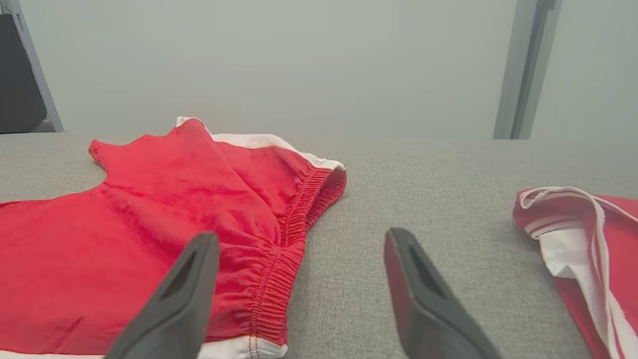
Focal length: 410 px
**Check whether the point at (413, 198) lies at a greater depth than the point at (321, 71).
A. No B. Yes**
A. No

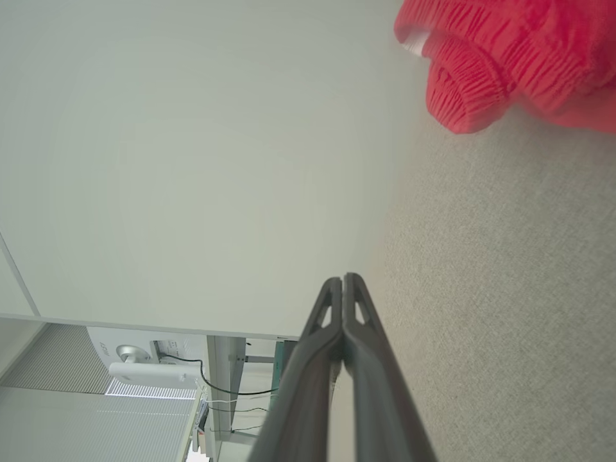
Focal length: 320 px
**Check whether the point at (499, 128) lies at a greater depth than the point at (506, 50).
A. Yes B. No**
A. Yes

